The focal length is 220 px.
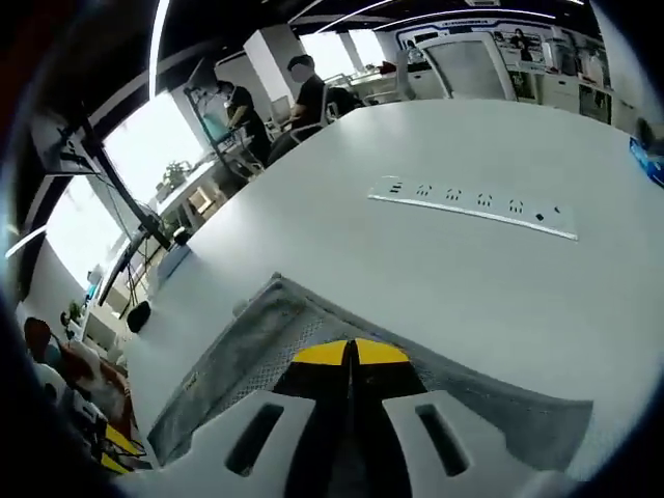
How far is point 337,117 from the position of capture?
2.227m

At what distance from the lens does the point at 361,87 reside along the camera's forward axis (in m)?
2.304

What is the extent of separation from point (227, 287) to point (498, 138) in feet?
1.759

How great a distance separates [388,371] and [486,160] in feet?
1.104

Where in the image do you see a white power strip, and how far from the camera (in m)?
[472,206], 0.224 m

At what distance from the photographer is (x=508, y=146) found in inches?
11.01

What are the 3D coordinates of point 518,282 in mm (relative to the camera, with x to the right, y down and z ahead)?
(151, 36, 144)

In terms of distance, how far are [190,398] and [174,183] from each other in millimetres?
3052

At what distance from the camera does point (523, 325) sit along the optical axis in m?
0.119

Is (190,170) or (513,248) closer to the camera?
(513,248)

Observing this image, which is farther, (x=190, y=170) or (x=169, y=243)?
(x=190, y=170)

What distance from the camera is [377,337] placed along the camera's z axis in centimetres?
16.5

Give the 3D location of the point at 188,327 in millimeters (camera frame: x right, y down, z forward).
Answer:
(-238, 131, 255)

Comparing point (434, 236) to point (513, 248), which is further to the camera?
point (434, 236)

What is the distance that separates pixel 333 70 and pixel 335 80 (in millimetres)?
2422

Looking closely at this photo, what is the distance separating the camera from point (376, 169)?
1.196 feet

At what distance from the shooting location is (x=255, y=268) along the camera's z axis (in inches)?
11.47

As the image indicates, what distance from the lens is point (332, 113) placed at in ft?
7.169
